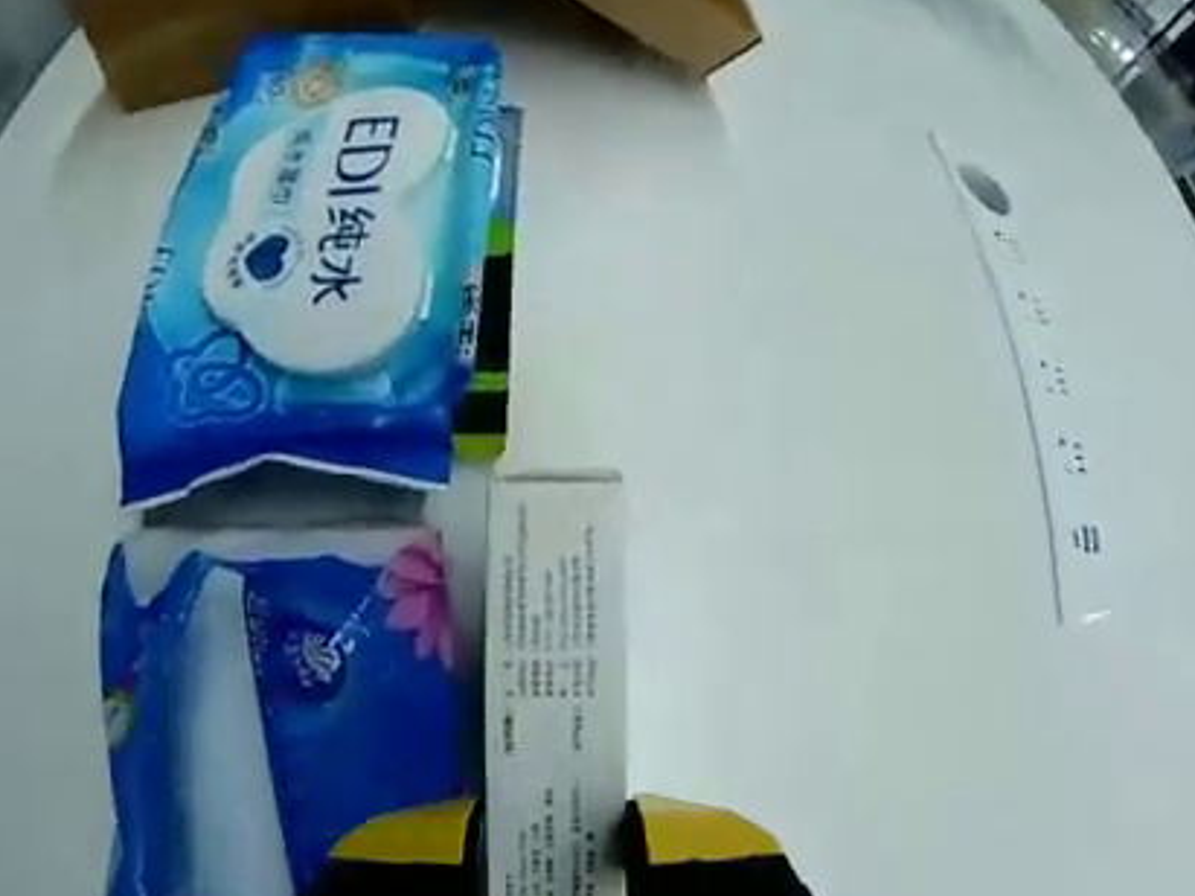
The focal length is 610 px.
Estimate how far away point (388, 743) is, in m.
0.12
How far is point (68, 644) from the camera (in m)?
0.16
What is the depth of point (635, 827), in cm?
10.0
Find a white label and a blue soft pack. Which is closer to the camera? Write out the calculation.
White label: at (556, 528), depth ≈ 12.4 cm
Blue soft pack: at (309, 309), depth ≈ 15.4 cm
Compare the depths: 12.4 < 15.4
Answer: white label
